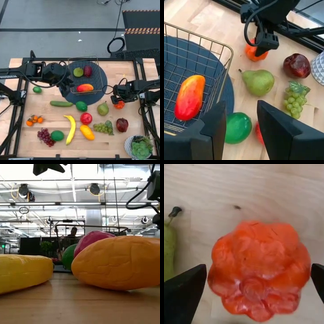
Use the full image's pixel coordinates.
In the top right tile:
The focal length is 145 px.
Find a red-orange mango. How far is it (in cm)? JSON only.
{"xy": [190, 96], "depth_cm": 33.3}
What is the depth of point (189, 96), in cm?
33.4
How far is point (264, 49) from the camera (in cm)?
40.3
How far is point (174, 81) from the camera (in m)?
0.401
